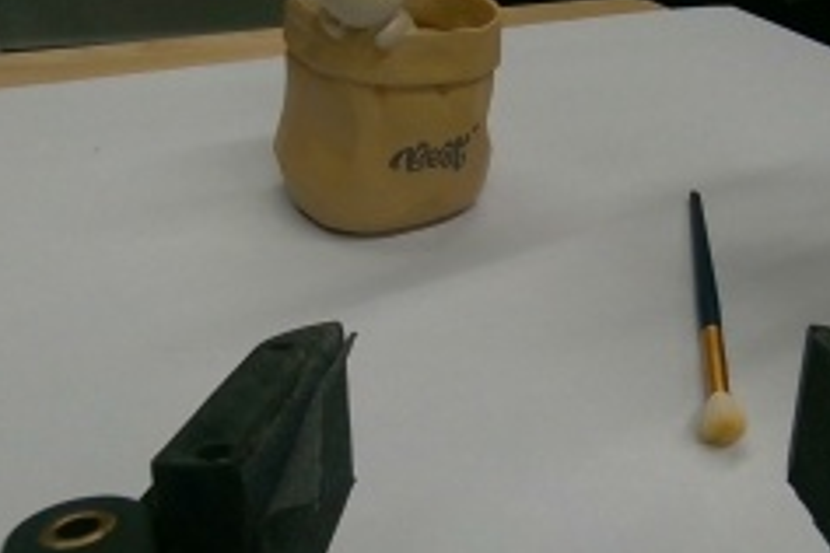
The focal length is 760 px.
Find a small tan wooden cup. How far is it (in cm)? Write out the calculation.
Position in the image: (383, 138)
Edges: (285, 96), (484, 112)
Apparent size = sqrt((484 - 285)^2 + (112 - 96)^2) = 200 px
Real size: about 7.3 cm
Distance = focal length * real size / apparent size = 760 * 7.3 / 200 = 27.7 cm
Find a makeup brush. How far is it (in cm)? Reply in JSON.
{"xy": [726, 421], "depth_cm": 22.5}
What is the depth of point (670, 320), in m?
0.280
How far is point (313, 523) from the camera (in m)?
0.086
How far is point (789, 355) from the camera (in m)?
0.273
